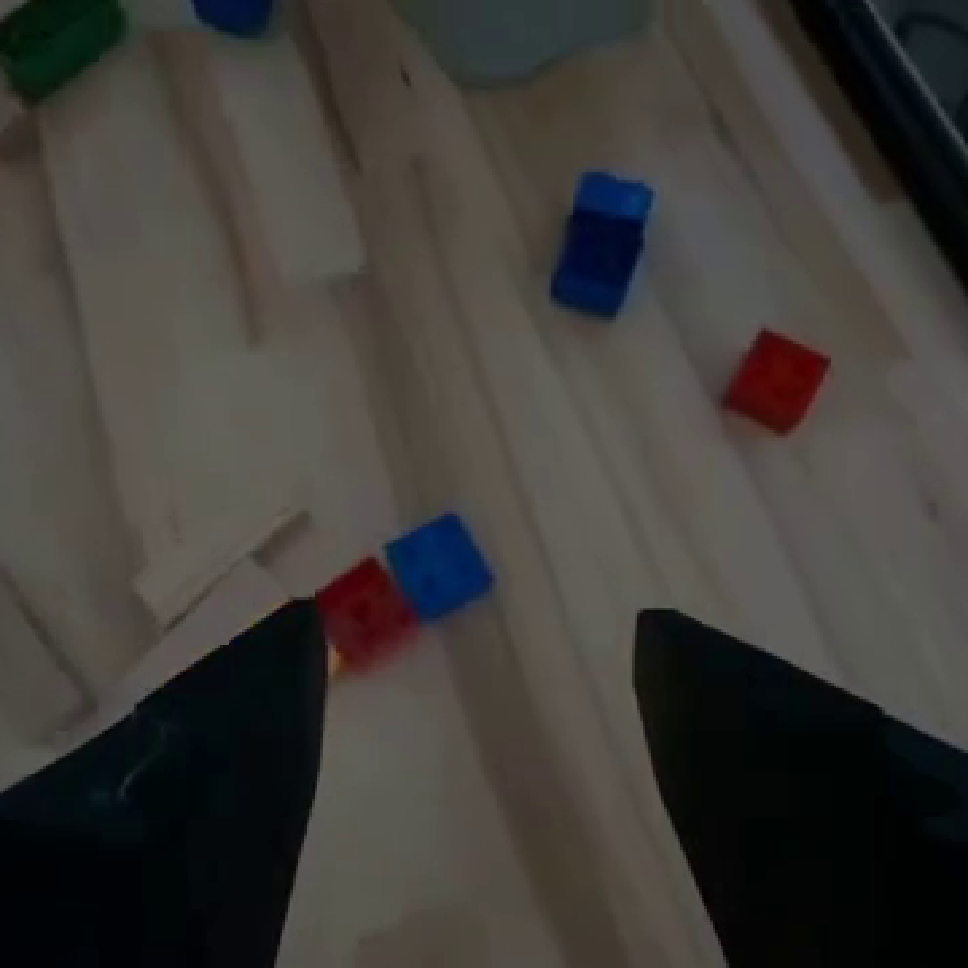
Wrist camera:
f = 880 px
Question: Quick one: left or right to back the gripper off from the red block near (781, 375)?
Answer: left

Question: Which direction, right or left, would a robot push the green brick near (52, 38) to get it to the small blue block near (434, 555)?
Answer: right

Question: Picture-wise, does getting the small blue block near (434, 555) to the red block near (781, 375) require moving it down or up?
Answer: up

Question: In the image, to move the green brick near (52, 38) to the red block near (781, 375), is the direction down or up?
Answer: down

